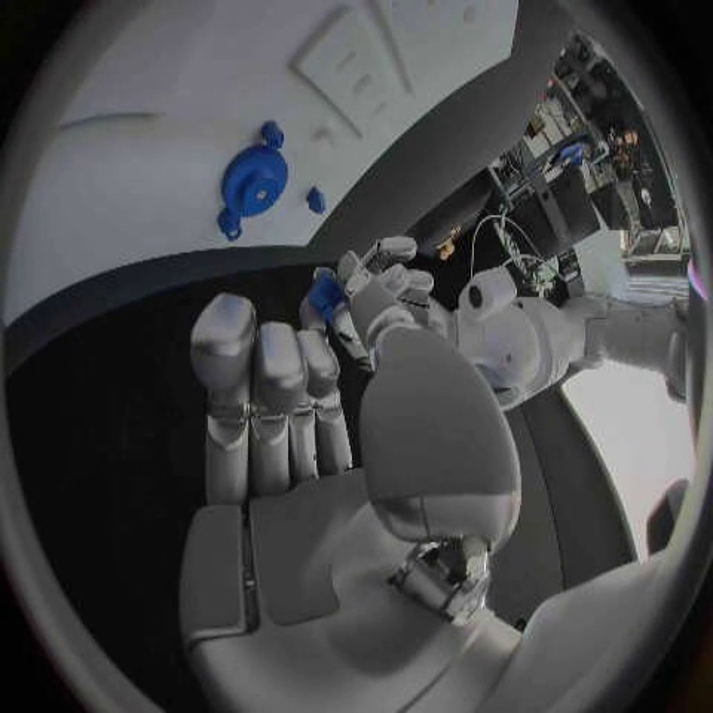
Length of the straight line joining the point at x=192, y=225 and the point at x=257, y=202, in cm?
Roughly 6.3 cm
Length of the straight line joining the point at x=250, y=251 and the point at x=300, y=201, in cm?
Roughly 8.6 cm
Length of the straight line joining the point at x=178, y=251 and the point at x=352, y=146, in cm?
Roughly 20.1 cm
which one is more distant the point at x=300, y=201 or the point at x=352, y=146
The point at x=300, y=201
